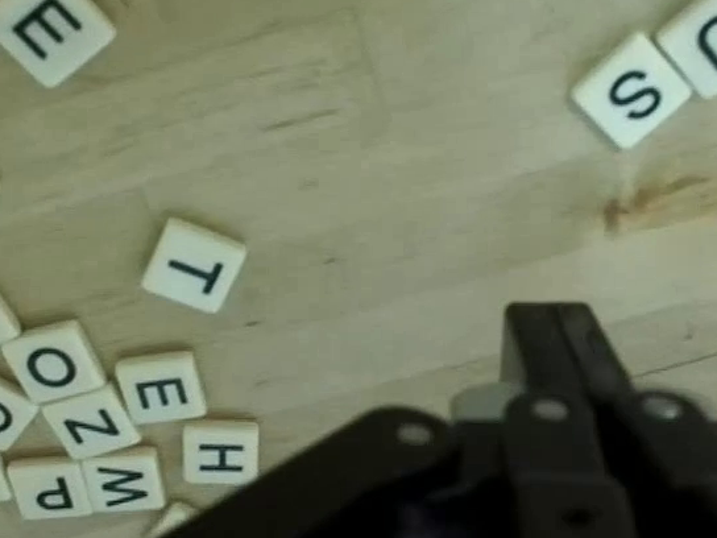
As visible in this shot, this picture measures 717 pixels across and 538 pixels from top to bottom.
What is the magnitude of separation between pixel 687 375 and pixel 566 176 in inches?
2.70

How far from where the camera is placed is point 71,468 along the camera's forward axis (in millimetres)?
246

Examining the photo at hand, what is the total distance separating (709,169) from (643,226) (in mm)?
19

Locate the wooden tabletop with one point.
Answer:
(374, 161)

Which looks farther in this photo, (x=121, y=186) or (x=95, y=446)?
(x=95, y=446)

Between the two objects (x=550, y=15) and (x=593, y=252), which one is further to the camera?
(x=593, y=252)

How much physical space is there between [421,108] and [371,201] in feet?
0.08

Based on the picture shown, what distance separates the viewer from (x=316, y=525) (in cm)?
10.2

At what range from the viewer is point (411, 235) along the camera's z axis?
8.64 inches

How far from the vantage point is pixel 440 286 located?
0.746ft

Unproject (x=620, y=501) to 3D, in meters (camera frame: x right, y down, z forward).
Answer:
(0.027, 0.024, 0.100)

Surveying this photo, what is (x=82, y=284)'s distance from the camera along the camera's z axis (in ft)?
0.73

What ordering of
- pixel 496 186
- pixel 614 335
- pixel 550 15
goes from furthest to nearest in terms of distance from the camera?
1. pixel 614 335
2. pixel 496 186
3. pixel 550 15

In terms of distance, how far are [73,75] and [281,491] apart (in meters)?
0.12

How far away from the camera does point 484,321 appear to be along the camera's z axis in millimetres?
233

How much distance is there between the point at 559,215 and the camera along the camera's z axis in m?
0.22

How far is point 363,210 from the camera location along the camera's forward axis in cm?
21.6

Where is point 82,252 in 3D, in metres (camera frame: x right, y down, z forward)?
(-0.062, -0.004, 0.217)
